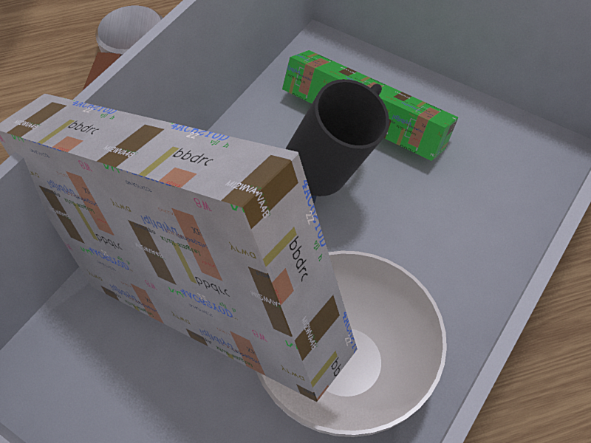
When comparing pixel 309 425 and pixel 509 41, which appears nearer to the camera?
pixel 309 425

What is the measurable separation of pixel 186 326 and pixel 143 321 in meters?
0.101

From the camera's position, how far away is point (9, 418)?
590 mm

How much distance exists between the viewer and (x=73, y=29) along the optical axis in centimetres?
86.1

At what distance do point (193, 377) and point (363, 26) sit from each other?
0.464 metres

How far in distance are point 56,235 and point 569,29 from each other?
1.730 feet

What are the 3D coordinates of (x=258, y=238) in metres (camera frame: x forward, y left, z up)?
(0.386, 0.021, -0.010)

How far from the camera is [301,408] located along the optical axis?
22.15 inches

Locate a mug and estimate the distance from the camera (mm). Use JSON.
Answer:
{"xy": [348, 123], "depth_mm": 654}

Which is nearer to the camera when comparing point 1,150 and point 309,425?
point 309,425

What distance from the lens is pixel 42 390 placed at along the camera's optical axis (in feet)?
1.978

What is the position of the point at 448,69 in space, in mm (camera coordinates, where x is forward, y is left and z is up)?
(781, -179, 177)

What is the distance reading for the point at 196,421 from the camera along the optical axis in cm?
58.3

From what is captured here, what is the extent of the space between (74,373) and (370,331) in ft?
0.898

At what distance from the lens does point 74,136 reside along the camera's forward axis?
0.486 meters

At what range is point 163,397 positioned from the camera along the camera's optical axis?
595 mm

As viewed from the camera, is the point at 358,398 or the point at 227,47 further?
the point at 227,47

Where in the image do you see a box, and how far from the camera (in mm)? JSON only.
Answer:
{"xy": [192, 233], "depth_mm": 429}

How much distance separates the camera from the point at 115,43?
0.794m
